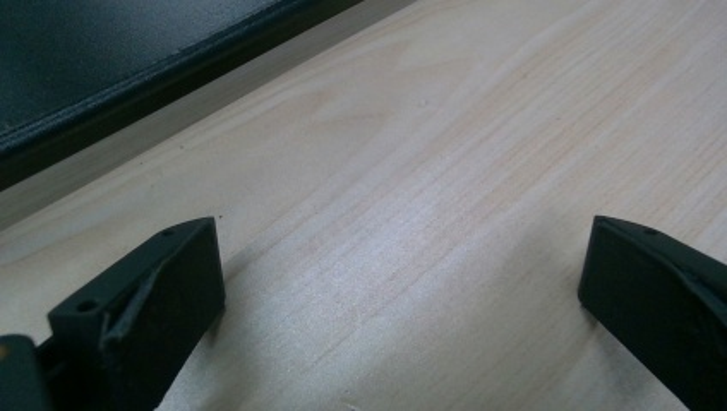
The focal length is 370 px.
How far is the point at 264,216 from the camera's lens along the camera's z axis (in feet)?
0.440

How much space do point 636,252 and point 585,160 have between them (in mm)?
78

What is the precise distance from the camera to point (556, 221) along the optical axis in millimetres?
130

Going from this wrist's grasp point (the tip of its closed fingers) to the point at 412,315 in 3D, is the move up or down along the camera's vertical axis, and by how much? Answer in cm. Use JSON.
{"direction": "down", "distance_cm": 2.7}

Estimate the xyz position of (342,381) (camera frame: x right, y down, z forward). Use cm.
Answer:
(-0.6, 5.1, 10.8)

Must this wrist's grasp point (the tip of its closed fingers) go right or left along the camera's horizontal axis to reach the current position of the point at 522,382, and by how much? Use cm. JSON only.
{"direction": "right", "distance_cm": 3.6}

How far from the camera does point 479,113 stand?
0.153 m

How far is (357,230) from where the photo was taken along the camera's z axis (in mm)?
130

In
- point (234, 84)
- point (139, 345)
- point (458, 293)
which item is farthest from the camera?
point (234, 84)

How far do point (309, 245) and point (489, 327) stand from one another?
6.4 cm

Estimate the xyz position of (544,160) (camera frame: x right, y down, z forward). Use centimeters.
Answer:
(6.9, -1.8, 14.2)

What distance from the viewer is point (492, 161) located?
0.466 feet

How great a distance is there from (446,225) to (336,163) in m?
0.048

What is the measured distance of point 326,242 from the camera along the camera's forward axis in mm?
128

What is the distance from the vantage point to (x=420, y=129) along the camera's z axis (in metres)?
0.150

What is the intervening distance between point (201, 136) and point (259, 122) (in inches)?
0.96

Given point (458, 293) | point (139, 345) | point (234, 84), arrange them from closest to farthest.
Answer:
1. point (139, 345)
2. point (458, 293)
3. point (234, 84)

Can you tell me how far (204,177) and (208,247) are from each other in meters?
0.064

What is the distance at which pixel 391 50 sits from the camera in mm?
173

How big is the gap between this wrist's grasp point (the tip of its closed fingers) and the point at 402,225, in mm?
18

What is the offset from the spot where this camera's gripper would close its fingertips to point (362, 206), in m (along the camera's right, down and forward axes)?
(-0.010, -0.007, 0.021)

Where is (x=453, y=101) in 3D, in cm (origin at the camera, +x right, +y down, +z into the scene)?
(3.8, -4.4, 15.6)

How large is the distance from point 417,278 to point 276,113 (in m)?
0.090

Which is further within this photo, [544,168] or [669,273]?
[544,168]

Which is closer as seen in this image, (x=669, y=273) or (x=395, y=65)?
(x=669, y=273)

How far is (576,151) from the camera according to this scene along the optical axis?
0.469ft

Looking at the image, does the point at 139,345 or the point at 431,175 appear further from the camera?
the point at 431,175
